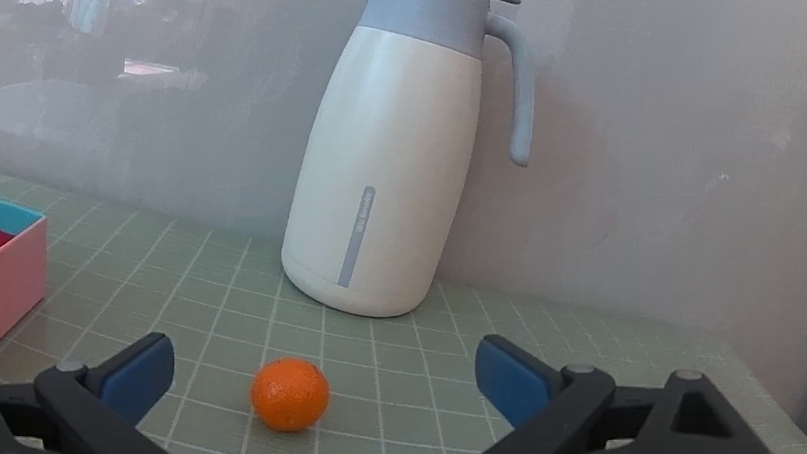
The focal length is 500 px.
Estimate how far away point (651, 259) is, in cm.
49.1
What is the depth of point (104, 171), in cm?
47.7
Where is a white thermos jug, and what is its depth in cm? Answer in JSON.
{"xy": [384, 166], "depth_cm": 34.2}
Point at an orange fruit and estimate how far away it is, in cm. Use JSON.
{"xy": [291, 392], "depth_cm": 23.0}
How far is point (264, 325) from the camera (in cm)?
33.5
